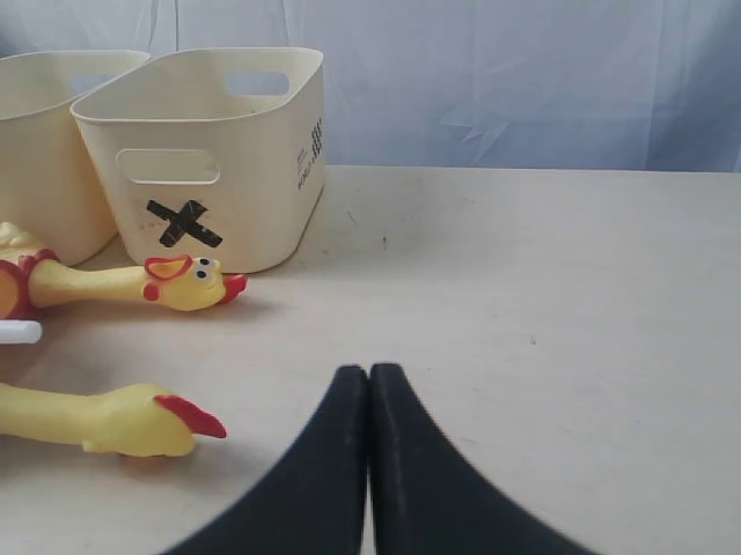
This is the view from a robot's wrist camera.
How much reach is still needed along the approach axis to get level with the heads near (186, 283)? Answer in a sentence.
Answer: The heads near (186, 283) lies ahead of the gripper tips, along the gripper axis, by 12 in.
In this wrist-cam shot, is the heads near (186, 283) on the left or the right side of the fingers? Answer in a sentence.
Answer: In the photo, the heads near (186, 283) is found to the left of the gripper.
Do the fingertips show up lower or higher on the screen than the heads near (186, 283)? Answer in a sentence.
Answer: In the 2D image, the fingertips appear lower than the heads near (186, 283).
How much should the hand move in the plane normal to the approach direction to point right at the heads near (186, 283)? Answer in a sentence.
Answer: The in-plane displacement from the gripper axis to the heads near (186, 283) amounts to 5 in to the left and 4 in down.
